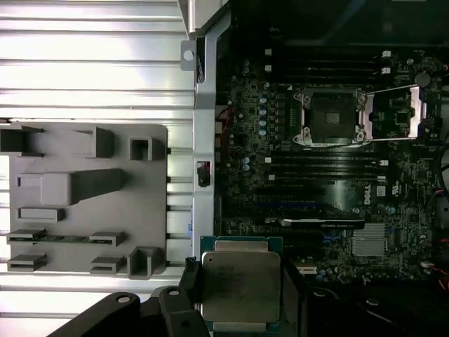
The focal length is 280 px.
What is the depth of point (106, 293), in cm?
39.0
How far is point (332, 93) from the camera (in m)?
0.355
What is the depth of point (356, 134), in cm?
35.6
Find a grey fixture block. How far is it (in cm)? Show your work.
Position in the image: (27, 214)
Edges: (17, 214), (63, 216)
Apparent span = sqrt((63 - 17)^2 + (216 - 214)^2) = 46 px
True span ≈ 6.0 cm
Depth = focal length * true span / apparent span = 280 * 6.0 / 46 = 36.5 cm
